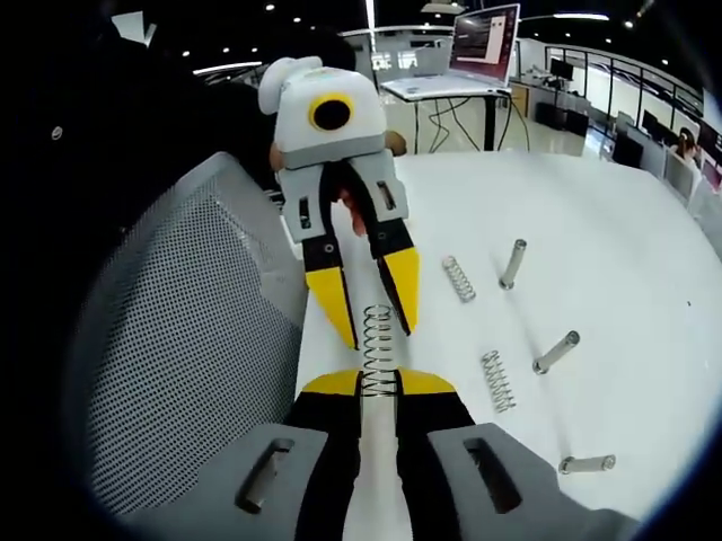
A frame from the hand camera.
**The point at (272, 253) or the loose spring at (495, 380): which one is nearer the camera? Tell me briefly.**
It's the loose spring at (495, 380).

**How far is the point at (441, 280) from me, looking through this camera, in centimetres? Tell me briefly.**
Depth: 23.9 cm.

**Is it the point at (549, 150) or the point at (389, 440) that's closer to the camera? Tell me briefly.**
the point at (389, 440)

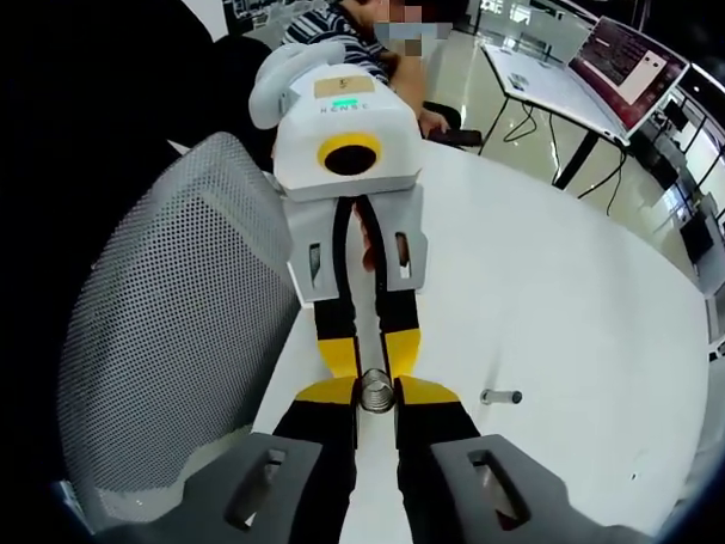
**The point at (428, 166) or the point at (585, 299): which one is nearer the camera? Tell me briefly.**
It's the point at (585, 299).

**How far is the point at (529, 139) from me, looking through this camera, in centimetres? Tell me briefly.**
Depth: 123.0 cm.

**Is it the point at (335, 133) or the point at (275, 346) that's closer to the camera? Tell me briefly.**
the point at (335, 133)

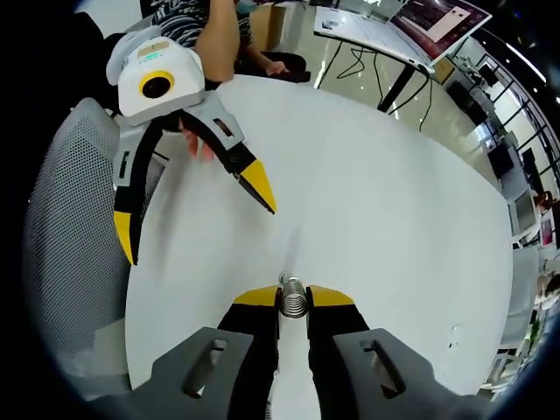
**The point at (269, 83) or the point at (286, 185): which one is nearer the camera? Tell me briefly.**
It's the point at (286, 185).

**How far is the point at (282, 274) from me, looking through this camera, in centimetres? Tell me briefly.**
Depth: 20.6 cm.

**Is it the point at (192, 97) or the point at (224, 122) that's closer to the camera? Tell me briefly.**
the point at (192, 97)

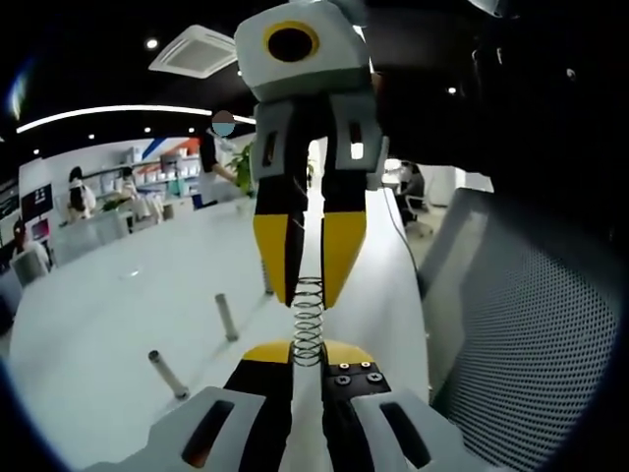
**The point at (344, 218) or the point at (158, 190): which one is nearer the camera? Tell me briefly.**
It's the point at (344, 218).

**How far is the point at (151, 147) from me, looking through this camera, in centimetres? Tell me briefly.**
Depth: 319.8 cm.

**Is it the point at (377, 76) or the point at (339, 299) that's closer to the camera? Tell me briefly.**
the point at (377, 76)

